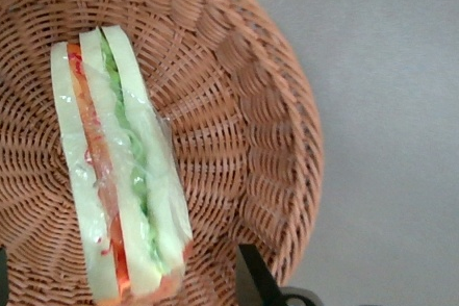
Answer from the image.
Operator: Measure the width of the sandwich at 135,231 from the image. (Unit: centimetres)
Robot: The physical width of the sandwich at 135,231 comes out to 5.2 centimetres.
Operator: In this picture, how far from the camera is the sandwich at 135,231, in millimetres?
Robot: Relative to the camera, the sandwich at 135,231 sits at a depth of 178 millimetres.
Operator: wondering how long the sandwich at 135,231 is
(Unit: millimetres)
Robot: The longest measurement of the sandwich at 135,231 is around 148 millimetres.
